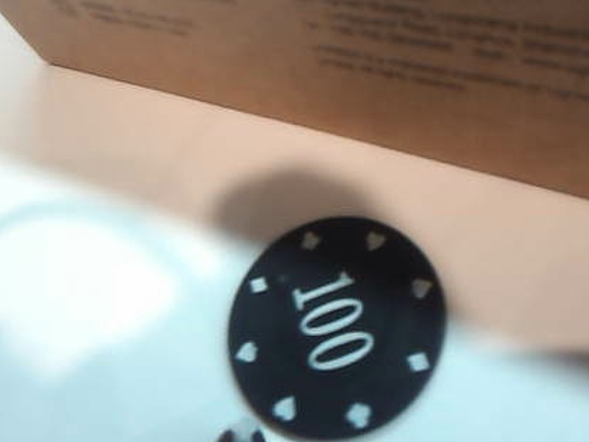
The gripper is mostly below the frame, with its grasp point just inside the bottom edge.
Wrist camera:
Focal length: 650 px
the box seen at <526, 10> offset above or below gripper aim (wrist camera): 2 in up
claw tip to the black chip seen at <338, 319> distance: 1 in
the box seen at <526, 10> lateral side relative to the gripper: Right
